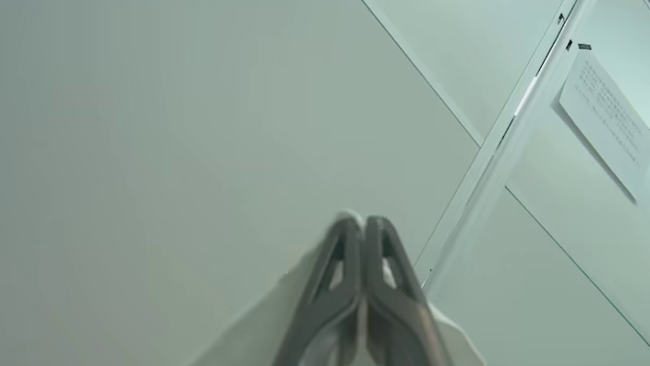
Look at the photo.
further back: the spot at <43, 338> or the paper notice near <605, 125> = paper notice near <605, 125>
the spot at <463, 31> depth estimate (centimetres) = 73.4
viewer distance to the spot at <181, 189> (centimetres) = 47.9
